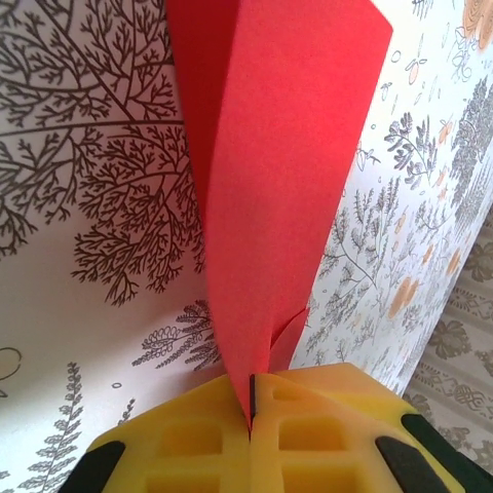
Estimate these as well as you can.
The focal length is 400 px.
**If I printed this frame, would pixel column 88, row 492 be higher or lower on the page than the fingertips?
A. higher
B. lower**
B

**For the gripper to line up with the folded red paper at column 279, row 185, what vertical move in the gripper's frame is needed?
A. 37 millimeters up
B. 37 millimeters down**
A

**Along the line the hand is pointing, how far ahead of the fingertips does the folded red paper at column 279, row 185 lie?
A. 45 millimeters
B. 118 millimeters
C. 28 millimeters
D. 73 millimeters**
A

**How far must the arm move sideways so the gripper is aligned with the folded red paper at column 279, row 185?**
9 millimeters right

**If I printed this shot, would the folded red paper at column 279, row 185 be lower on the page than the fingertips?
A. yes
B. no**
B

